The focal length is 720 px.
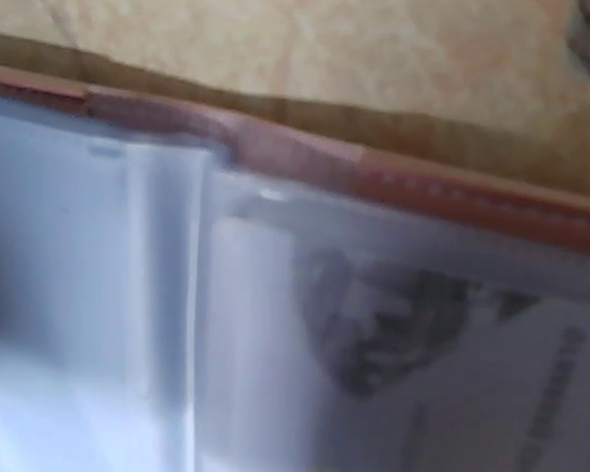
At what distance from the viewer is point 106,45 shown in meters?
0.106

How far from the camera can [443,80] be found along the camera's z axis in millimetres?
87

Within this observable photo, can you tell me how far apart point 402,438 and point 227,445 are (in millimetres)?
31

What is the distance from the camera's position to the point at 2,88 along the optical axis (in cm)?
11.0

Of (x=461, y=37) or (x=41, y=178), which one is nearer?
(x=461, y=37)

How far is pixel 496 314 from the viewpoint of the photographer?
0.085 meters

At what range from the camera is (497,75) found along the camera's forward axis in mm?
84

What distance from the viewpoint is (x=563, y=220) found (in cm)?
8.1

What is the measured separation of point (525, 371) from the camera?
0.285 ft

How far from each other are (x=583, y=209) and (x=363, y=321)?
0.031 m

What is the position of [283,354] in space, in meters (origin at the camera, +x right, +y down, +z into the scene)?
(-0.002, 0.017, 0.100)

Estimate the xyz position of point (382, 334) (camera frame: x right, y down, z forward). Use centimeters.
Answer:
(1.1, 1.3, 9.2)

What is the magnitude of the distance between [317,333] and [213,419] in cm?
2.8

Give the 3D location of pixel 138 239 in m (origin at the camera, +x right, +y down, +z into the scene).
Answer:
(-0.023, 0.001, 0.104)

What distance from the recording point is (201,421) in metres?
0.114

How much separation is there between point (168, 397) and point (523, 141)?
0.226ft

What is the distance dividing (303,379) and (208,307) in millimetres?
17

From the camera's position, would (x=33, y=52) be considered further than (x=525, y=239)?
Yes

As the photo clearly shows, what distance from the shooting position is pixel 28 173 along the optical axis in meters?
0.108

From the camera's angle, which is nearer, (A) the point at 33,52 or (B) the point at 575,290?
(B) the point at 575,290

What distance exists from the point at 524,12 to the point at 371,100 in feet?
0.076
